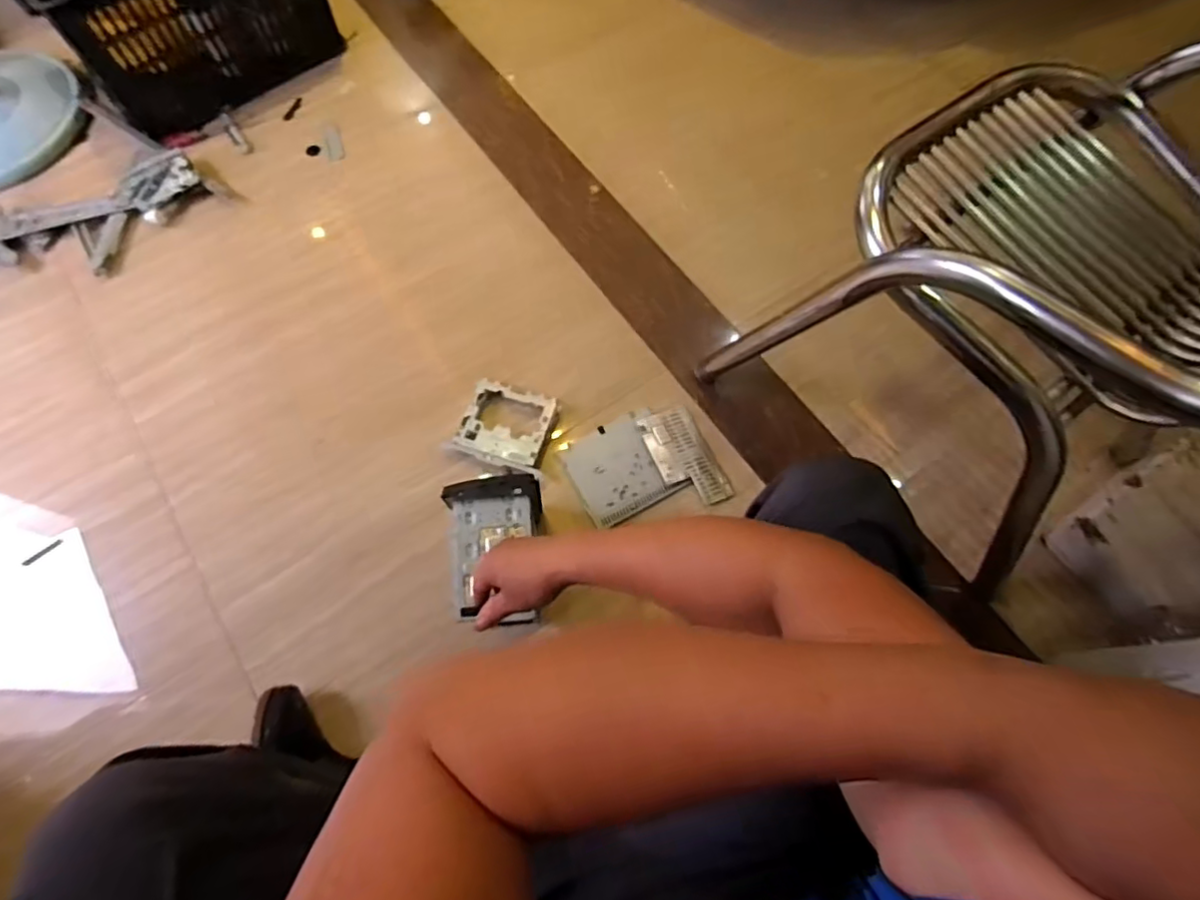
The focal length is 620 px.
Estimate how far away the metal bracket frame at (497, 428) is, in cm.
104.1
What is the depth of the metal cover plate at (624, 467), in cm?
102.5
